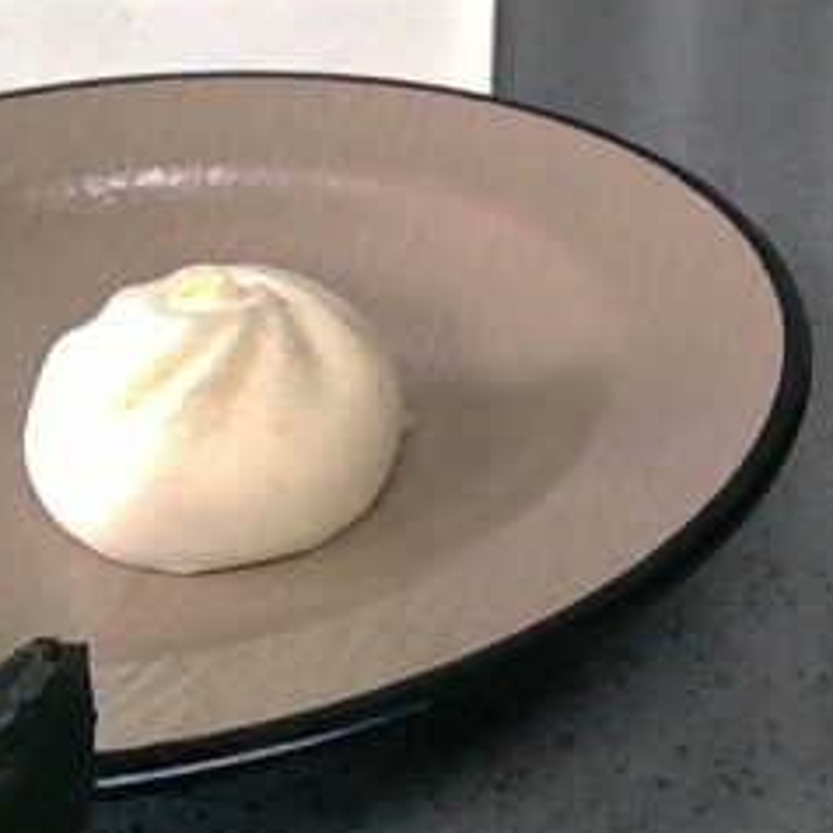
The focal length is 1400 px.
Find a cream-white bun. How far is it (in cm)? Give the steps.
Pixel: (218, 421)
Edges: (29, 418), (400, 418)
Span in the image = 400 - 29 = 371 px
Real span ≈ 5.8 cm
Distance from the camera = focal length · real span / span in the image = 1400 · 5.8 / 371 = 21.9 cm
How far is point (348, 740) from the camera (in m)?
0.151
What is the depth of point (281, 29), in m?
0.529
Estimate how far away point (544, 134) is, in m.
0.304
